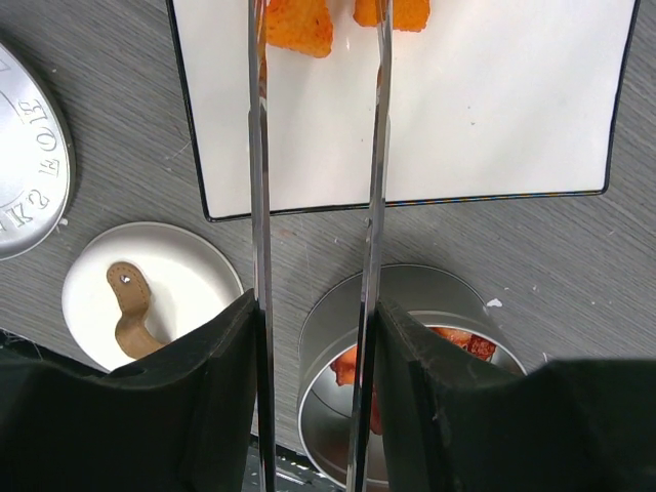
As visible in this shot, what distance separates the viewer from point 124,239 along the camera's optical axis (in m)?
0.225

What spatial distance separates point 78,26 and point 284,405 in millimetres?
267

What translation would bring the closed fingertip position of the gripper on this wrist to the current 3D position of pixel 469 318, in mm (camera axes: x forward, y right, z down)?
(58, 78, 17)

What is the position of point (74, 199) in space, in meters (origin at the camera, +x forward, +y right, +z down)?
(0.233, -0.145, -0.030)

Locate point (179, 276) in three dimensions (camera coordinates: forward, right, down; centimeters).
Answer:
(22.9, -8.1, 1.5)

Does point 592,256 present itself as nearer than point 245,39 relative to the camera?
No

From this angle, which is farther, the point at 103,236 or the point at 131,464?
the point at 103,236

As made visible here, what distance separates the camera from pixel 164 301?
0.234 metres

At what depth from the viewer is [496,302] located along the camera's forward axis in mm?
268

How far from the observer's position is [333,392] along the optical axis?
0.295 meters

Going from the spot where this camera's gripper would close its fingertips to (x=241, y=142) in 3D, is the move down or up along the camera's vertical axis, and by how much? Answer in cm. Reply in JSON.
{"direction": "up", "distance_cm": 7.2}

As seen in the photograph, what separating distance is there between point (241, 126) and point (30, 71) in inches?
4.25

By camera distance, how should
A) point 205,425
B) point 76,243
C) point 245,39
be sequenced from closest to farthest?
point 205,425
point 245,39
point 76,243

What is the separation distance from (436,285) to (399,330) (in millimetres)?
142

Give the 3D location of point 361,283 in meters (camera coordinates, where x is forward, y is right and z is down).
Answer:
(0.245, 0.024, 0.020)

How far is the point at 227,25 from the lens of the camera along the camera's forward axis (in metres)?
0.186

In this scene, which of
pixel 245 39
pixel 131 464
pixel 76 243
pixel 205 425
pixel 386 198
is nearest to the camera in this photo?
pixel 131 464

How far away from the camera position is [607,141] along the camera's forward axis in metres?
0.204

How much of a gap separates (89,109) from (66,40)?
0.108 feet

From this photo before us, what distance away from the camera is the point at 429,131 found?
20.9cm

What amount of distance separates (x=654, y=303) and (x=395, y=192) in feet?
0.674

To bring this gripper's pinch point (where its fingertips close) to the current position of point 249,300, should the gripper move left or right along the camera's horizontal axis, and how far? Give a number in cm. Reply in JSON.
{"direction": "left", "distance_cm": 2.1}

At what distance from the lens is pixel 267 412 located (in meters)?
0.119

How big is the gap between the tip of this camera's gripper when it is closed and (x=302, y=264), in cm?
10.5

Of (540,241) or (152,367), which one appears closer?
(152,367)

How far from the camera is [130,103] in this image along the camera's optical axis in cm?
21.2

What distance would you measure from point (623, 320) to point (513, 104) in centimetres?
18.1
